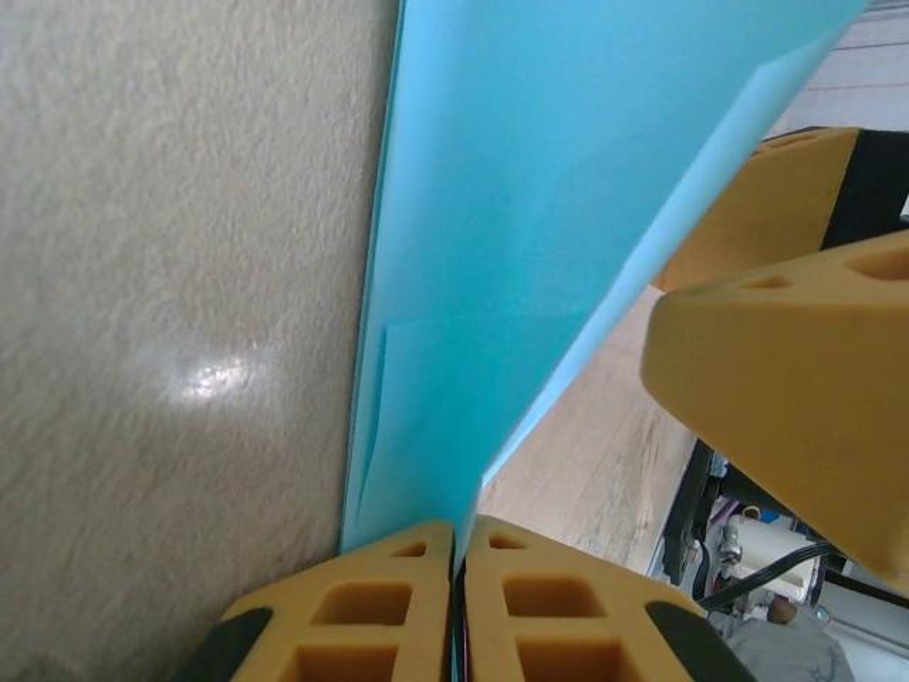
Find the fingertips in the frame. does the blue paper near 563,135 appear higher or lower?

Higher

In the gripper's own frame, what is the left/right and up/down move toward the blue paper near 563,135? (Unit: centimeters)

Right: 1.5 centimeters, up: 6.3 centimeters

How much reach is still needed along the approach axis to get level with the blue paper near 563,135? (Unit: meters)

0.012 meters

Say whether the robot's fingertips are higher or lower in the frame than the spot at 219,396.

Lower

